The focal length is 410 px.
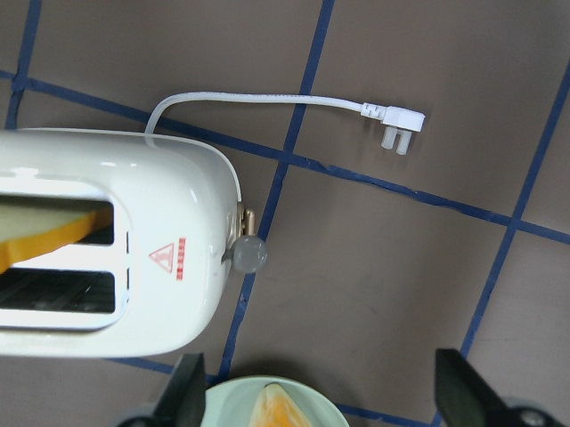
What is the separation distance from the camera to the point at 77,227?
22.8 cm

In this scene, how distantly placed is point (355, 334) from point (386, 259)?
8.4 cm

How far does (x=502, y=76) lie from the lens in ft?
1.251

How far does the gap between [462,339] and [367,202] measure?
0.178m

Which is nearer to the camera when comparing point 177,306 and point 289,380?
point 177,306

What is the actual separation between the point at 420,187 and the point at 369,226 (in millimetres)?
62

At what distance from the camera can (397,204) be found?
39.8 cm

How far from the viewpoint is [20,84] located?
361 millimetres

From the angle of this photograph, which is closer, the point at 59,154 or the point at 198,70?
the point at 59,154

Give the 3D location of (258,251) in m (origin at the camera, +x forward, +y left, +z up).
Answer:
(0.255, 0.017, -0.023)

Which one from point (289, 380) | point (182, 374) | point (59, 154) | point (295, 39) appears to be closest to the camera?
point (182, 374)

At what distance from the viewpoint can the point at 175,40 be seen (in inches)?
14.26

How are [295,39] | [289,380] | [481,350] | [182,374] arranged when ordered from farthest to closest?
[481,350] → [289,380] → [295,39] → [182,374]

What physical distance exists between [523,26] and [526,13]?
0.036 ft

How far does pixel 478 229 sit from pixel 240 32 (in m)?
0.292

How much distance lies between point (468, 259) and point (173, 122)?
12.31 inches

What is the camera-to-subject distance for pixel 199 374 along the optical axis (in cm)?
13.9

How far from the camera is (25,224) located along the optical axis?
0.686ft

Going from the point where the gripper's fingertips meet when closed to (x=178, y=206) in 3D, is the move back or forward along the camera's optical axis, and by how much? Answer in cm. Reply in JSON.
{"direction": "forward", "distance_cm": 6.7}

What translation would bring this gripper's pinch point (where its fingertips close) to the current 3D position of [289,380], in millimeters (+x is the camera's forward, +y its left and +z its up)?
(243, 10, -105)

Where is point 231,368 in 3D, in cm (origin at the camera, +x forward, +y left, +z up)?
(41.9, 5.6, -15.7)

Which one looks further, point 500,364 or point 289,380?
point 500,364

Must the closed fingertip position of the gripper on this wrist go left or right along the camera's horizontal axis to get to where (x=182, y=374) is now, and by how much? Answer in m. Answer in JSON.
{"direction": "left", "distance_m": 0.045}

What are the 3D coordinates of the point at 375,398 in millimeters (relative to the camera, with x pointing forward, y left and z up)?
(434, -93, -194)

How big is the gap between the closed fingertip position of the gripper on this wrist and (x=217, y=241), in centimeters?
10.4

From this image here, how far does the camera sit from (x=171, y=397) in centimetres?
11.7

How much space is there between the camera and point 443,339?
0.426 meters
